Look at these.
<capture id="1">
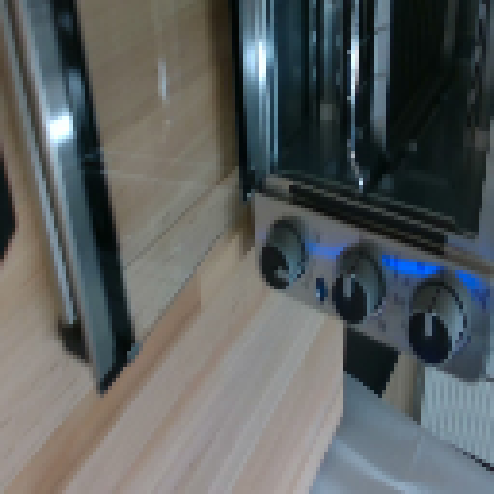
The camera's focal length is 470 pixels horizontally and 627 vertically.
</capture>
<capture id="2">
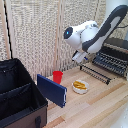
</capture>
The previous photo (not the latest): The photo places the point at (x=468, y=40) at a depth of 19.5 in.
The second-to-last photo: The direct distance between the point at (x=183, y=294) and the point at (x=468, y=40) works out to 14.1 in.
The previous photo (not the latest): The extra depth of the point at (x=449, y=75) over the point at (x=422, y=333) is 6.2 in.
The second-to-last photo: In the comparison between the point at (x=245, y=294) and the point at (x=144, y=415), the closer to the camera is the point at (x=144, y=415).
